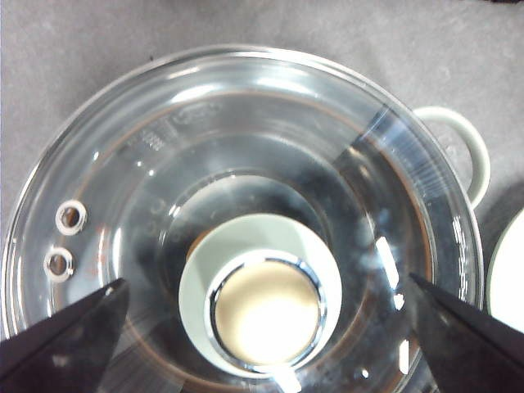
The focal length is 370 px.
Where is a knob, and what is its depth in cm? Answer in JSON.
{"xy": [263, 302], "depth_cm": 13.5}
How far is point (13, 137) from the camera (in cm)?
31.6
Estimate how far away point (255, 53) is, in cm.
19.0
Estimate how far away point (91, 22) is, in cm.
32.4
